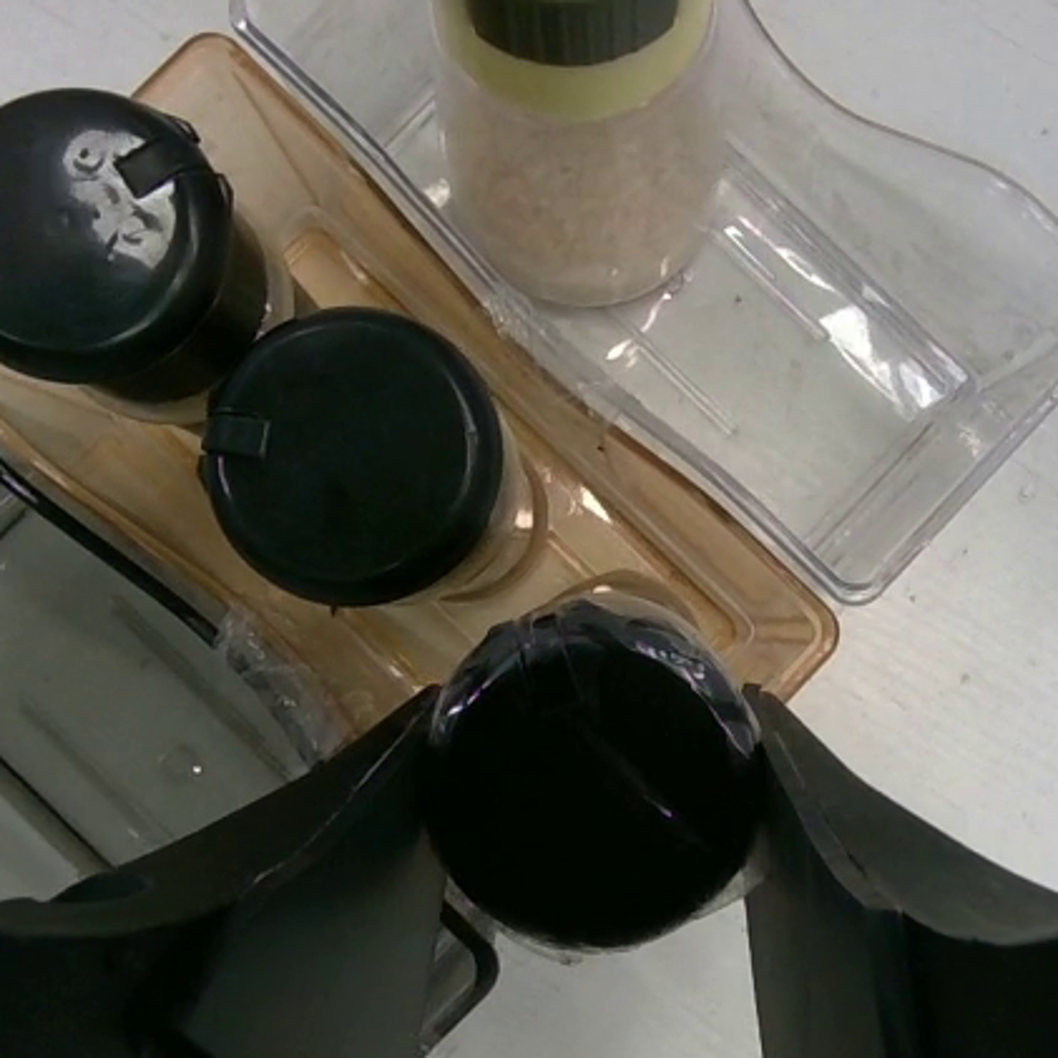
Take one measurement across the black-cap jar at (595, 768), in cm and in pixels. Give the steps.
Actual size ≈ 4.3 cm
Edges: (545, 941), (639, 618)
Size in the image = √((639 − 545)² + (941 − 618)²) = 336 px
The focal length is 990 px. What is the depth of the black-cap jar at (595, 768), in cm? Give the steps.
Distance from the camera = focal length × actual size / size in the image = 990 × 4.3 / 336 = 12.7 cm
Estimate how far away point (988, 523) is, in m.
0.245
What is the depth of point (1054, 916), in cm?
6.8
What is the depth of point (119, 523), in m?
0.184
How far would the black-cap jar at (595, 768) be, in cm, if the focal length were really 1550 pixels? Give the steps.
Distance from the camera = focal length × actual size / size in the image = 1550 × 4.3 / 336 = 19.8 cm
